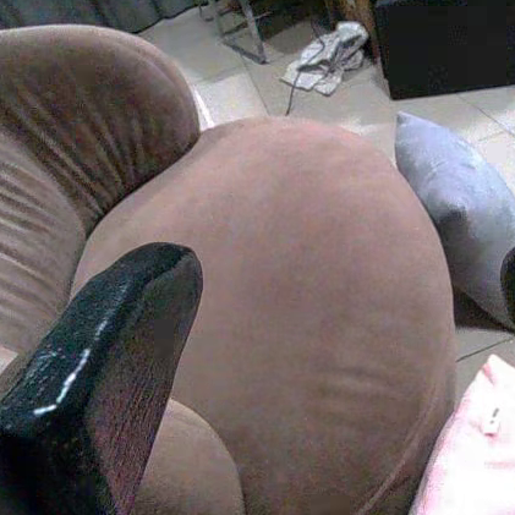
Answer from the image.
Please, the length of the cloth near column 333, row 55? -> Roughly 29.5 centimetres.
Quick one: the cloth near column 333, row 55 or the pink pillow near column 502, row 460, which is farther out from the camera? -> Farther: the cloth
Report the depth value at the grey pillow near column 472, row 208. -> Close to 67.1 centimetres.
